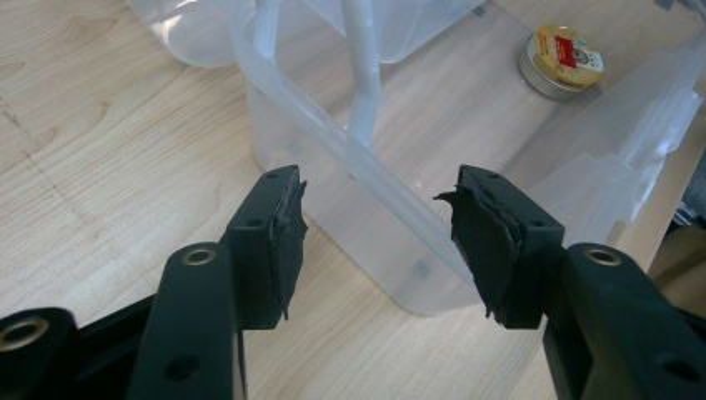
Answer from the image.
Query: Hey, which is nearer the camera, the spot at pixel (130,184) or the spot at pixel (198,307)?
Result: the spot at pixel (198,307)
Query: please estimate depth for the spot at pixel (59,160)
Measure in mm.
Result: 219 mm
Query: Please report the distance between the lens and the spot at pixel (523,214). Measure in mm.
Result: 84 mm
